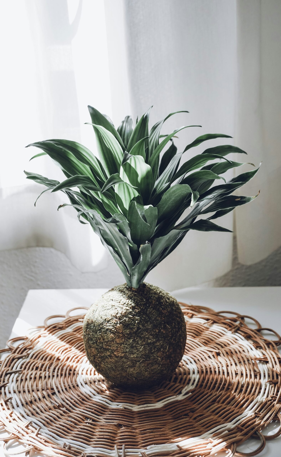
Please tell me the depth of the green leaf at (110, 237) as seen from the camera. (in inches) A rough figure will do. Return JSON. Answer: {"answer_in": 28}
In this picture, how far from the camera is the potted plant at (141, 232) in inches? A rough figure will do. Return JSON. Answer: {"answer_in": 27}
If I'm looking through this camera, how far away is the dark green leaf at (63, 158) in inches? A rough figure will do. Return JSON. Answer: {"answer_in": 28}
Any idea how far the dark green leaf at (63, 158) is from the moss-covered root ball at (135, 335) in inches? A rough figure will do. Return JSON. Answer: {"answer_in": 9}
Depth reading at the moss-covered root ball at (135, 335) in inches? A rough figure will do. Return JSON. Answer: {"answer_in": 27}
